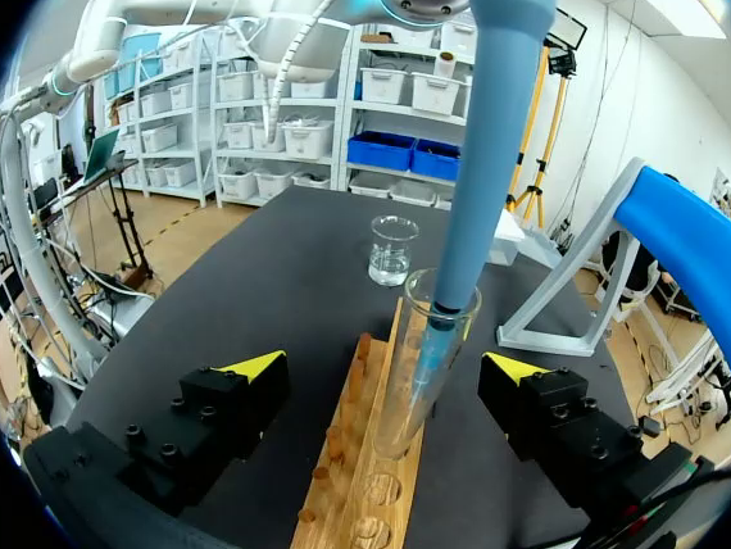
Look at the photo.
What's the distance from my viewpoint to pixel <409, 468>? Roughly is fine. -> 126 mm
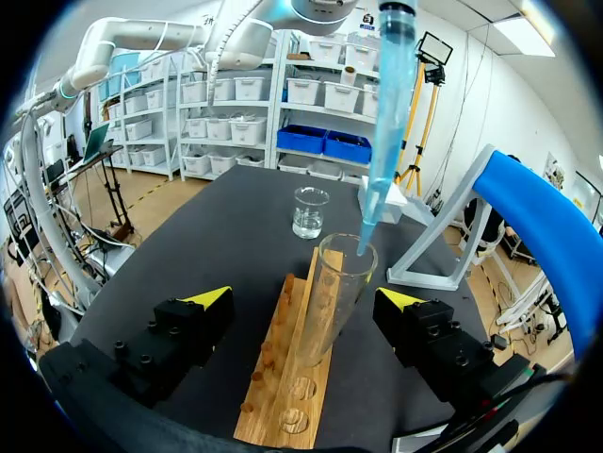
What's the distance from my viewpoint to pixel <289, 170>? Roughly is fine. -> 1907 mm
